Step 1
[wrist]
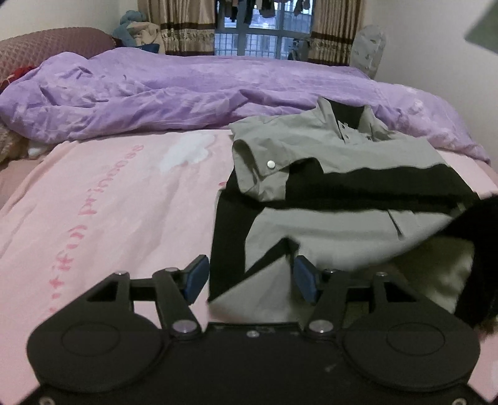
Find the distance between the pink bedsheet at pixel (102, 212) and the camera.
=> 0.271 metres
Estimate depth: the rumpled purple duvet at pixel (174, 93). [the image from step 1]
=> 0.512 metres
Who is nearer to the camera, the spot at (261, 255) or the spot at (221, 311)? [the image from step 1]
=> the spot at (221, 311)
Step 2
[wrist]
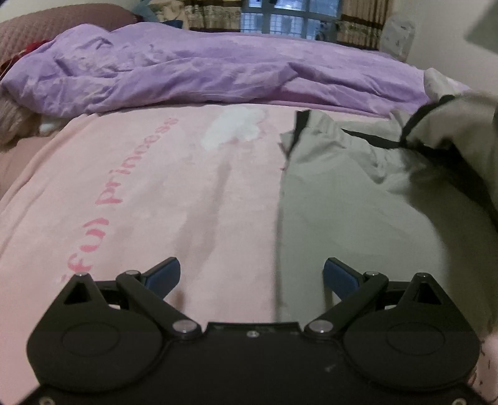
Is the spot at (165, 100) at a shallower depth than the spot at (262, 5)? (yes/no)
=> yes
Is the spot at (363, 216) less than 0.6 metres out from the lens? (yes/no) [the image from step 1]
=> yes
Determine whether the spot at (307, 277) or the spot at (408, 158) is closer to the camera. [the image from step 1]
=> the spot at (307, 277)
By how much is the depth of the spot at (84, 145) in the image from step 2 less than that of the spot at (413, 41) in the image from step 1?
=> 1.004 metres
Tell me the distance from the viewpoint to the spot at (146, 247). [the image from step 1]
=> 0.239 metres
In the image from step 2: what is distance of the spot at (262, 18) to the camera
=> 2.598 metres
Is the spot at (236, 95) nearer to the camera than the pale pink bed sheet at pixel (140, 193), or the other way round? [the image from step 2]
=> the pale pink bed sheet at pixel (140, 193)
